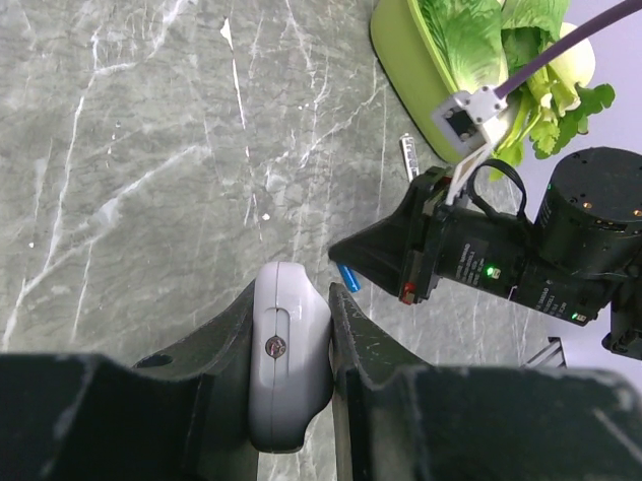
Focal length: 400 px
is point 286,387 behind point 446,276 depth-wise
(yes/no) no
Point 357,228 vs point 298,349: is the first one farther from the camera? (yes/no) yes
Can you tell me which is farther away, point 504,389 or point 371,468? Point 371,468, it's more distant.
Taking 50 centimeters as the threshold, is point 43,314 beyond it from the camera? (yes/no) no
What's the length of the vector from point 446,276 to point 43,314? 26.5 centimeters
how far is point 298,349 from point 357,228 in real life 31.6 centimeters
